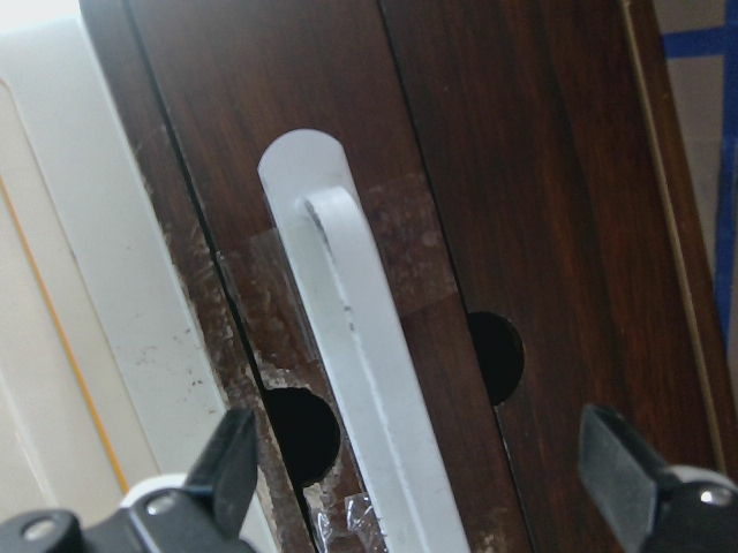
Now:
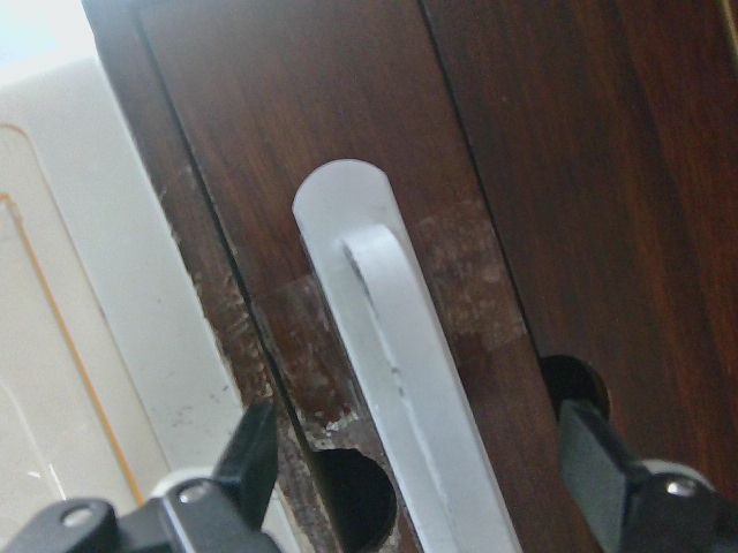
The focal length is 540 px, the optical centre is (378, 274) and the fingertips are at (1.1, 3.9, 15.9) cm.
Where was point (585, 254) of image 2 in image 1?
[508, 226]
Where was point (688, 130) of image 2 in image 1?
[596, 127]
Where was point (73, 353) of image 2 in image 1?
[43, 292]
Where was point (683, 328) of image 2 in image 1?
[586, 294]
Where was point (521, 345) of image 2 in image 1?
[453, 302]
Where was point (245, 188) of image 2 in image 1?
[214, 149]
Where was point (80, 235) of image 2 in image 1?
[55, 183]
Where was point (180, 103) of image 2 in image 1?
[158, 67]
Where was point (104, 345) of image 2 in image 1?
[73, 285]
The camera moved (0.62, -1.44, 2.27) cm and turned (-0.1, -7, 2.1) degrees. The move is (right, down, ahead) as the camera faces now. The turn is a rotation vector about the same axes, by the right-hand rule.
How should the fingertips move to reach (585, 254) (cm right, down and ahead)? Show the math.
Same point in image 1: (508, 226)
Lens distortion: small
With the camera's turn undone = (508, 226) rotated by (0.1, 7, -2.1) degrees = (578, 217)
Disparity in y = 217 - 254 = -37 px
Pixels from centre = 217 - 274 = -57 px
Depth = (focal length * move down - pixels from centre * move ahead) / disparity = (540 * (-1.44) - (-57) * 2.27) / (-37) = (-777.6 - (-129.39)) / (-37) = -648.21 / (-37) = 17.5 cm
Right of the camera = (x - centre x) * depth / focal length = (585 - 378) * 17.5 / 540 = 6.7 cm
Down from the camera = (y - centre y) * depth / focal length = (254 - 274) * 17.5 / 540 = -0.6 cm
From the fingertips = (right, down, depth) - fingertips = (6.7, -0.6, 17.5) - (1.1, 3.9, 15.9) = (5.6, -4.5, 1.6) cm
Is that point where the fingertips would close? no
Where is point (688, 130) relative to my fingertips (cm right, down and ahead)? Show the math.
Same point in image 1: (596, 127)
Lens distortion: small
With the camera's turn undone = (596, 127) rotated by (0.1, 7, -2.1) degrees = (671, 108)
Disparity in y = 108 - 130 = -22 px
Pixels from centre = 108 - 274 = -166 px
Depth = (focal length * move down - pixels from centre * move ahead) / disparity = (540 * (-1.44) - (-166) * 2.27) / (-22) = (-777.6 - (-376.82)) / (-22) = -400.78 / (-22) = 18.2 cm
Right of the camera = (x - centre x) * depth / focal length = (688 - 378) * 18.2 / 540 = 10.4 cm
Down from the camera = (y - centre y) * depth / focal length = (130 - 274) * 18.2 / 540 = -4.9 cm
From the fingertips = (right, down, depth) - fingertips = (10.4, -4.9, 18.2) - (1.1, 3.9, 15.9) = (9.3, -8.8, 2.3) cm
Is that point where the fingertips would close? no
